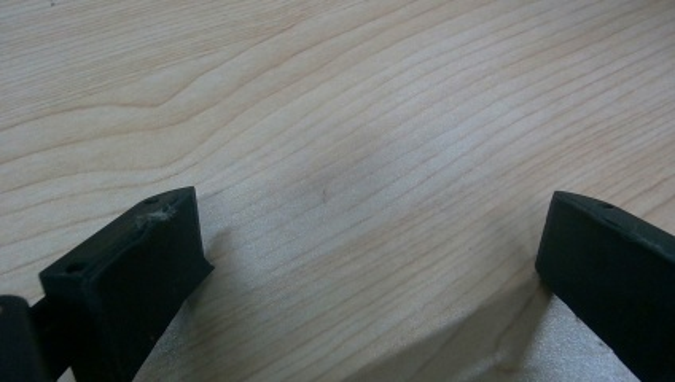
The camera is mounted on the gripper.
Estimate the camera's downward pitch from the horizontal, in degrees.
66
